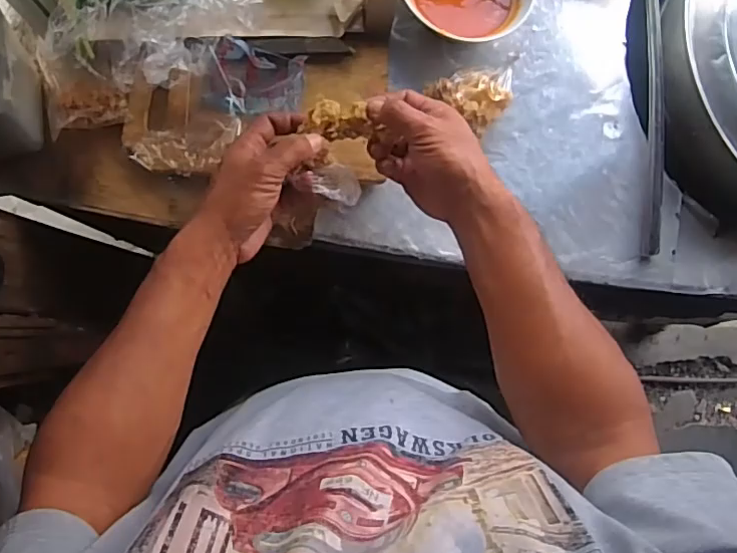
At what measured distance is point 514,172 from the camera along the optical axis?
25.55 inches

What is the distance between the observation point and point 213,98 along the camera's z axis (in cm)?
60.2

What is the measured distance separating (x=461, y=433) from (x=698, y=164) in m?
0.41

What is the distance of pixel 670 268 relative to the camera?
2.149 feet

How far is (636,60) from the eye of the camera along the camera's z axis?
0.64 meters

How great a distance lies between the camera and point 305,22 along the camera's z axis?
61.6 cm

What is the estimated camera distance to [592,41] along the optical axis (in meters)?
0.66

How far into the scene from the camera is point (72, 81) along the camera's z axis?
1.972ft

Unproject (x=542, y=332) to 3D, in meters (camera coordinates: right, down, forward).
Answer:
(0.127, 0.045, 0.441)

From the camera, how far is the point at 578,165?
65.0cm

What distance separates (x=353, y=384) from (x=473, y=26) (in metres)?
0.39

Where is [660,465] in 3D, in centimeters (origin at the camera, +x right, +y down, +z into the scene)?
(18.6, 12.9, 35.3)

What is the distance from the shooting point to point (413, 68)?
2.180ft

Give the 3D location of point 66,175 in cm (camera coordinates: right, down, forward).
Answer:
(-32.5, -9.9, 60.4)

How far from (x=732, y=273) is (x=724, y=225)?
0.06 m
